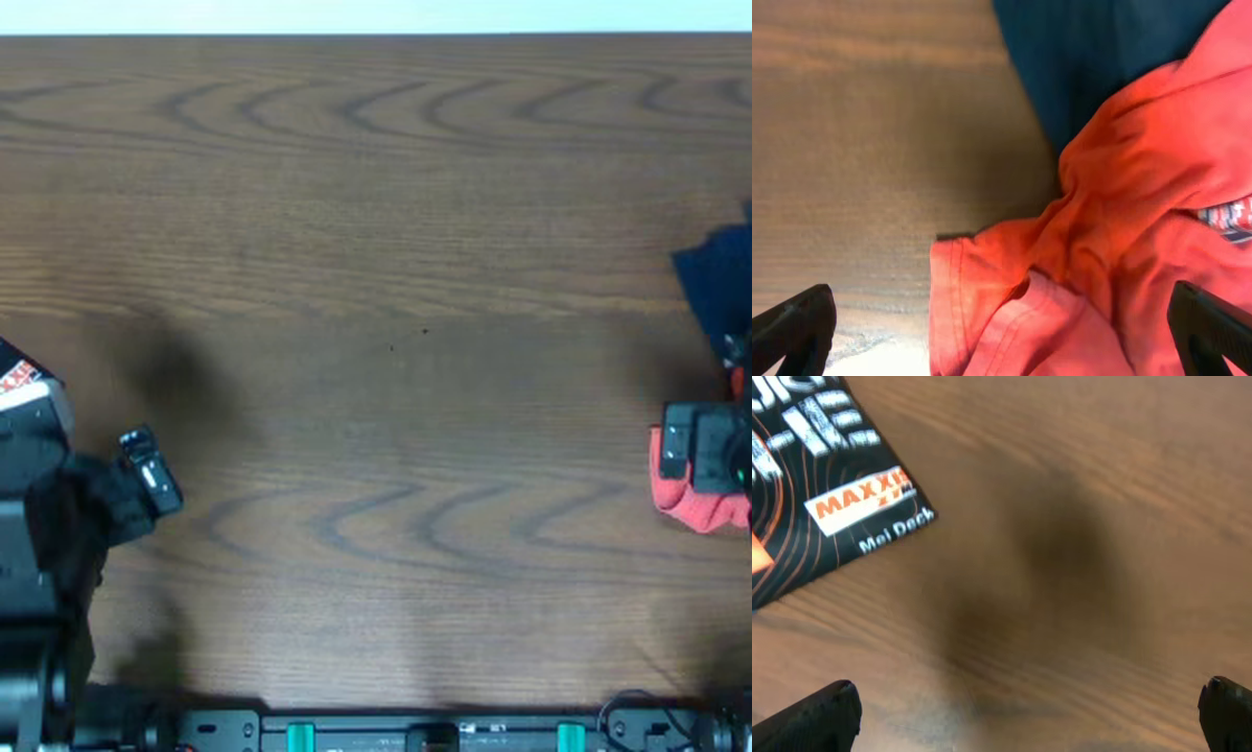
The remaining forward travel before the fingers are even with the black printed tee near 762,469 is 18 centimetres.
The sideways correction needed to align the end effector with the black printed tee near 762,469 is 18 centimetres left.
In the camera picture, the vertical way to aim at the black printed tee near 762,469 is up.
